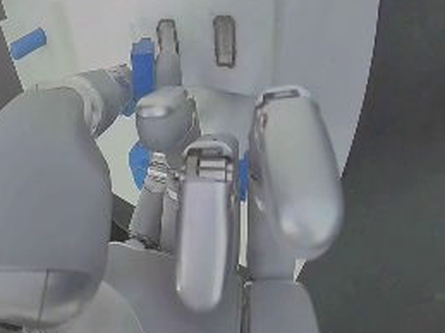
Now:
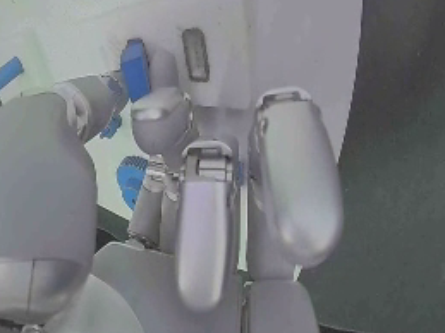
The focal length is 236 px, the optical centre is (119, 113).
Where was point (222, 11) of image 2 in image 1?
[253, 2]
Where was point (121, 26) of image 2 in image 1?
[153, 7]
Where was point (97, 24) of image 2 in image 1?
[130, 2]
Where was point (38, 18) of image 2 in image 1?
out of view
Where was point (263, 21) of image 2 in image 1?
[289, 17]
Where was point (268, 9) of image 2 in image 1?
[295, 7]
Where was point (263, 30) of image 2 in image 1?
[288, 25]
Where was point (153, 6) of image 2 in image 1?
out of view
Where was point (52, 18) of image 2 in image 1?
out of view
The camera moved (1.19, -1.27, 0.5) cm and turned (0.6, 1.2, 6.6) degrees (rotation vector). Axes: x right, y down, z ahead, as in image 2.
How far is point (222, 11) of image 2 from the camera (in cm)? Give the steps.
Same point in image 1: (253, 2)
Lens distortion: too large to triangulate
Estimated depth ≈ 9.6 cm
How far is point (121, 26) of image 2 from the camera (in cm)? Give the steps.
Same point in image 1: (153, 7)
Lens distortion: too large to triangulate
Estimated depth ≈ 13.7 cm
